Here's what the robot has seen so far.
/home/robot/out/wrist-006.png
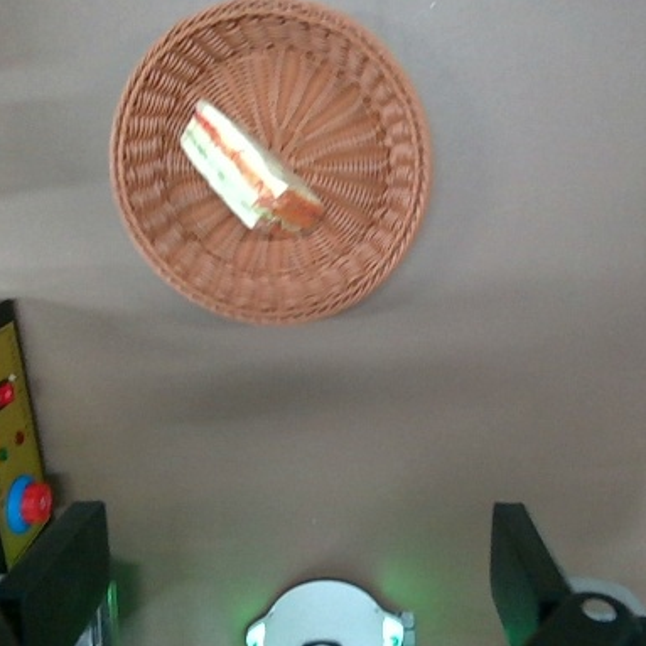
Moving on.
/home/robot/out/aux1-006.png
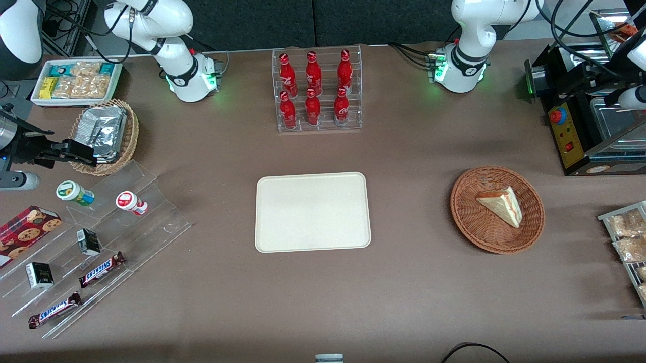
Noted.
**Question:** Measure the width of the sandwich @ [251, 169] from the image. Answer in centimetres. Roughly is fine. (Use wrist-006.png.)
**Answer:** 6 centimeters

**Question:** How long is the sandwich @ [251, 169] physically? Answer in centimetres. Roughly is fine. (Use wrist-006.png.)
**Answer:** 15 centimeters

